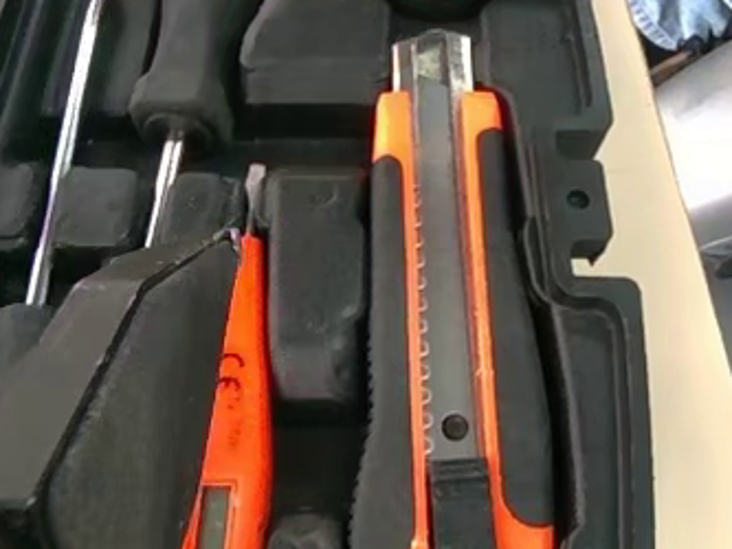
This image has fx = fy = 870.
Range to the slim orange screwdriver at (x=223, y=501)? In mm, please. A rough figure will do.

Depth: 161 millimetres.

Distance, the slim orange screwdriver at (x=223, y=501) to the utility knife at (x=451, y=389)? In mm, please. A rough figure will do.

Roughly 45 millimetres.

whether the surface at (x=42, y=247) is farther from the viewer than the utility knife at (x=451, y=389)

yes

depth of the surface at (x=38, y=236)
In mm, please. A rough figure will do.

Close to 192 millimetres.

